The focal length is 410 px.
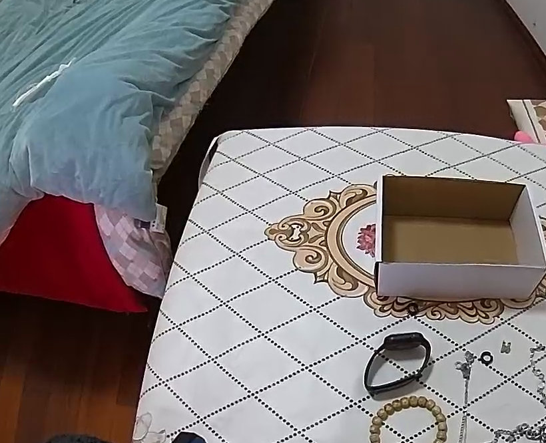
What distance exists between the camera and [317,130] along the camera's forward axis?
0.629m

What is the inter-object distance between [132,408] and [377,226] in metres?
0.762

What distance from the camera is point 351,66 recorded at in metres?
1.564

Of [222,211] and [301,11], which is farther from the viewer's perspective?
[301,11]

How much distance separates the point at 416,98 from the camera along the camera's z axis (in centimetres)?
137.2

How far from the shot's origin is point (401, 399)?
0.351m

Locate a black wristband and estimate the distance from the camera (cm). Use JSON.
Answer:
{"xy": [398, 365], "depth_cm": 37.8}

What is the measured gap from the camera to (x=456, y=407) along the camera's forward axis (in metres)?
0.337

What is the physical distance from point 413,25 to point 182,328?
1.882 metres

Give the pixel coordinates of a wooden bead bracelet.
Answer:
(408, 437)

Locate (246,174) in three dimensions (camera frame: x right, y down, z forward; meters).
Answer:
(-0.040, -0.069, 0.594)

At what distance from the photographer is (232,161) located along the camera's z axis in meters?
0.620

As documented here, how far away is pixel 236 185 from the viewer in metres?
0.583

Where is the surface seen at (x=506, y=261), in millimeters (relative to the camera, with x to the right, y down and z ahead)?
(272, 38, 424)

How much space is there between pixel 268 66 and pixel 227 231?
4.290ft

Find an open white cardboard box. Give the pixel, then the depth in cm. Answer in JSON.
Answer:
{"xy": [463, 271], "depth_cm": 36.7}

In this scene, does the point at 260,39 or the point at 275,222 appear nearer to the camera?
the point at 275,222

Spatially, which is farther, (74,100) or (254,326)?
(74,100)

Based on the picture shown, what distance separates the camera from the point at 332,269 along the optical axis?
466 mm

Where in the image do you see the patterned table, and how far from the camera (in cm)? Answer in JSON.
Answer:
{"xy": [273, 370], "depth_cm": 40.3}

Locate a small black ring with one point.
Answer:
[485, 357]

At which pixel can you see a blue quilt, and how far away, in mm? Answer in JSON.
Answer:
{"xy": [60, 84], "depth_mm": 584}

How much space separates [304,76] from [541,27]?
1.075 meters
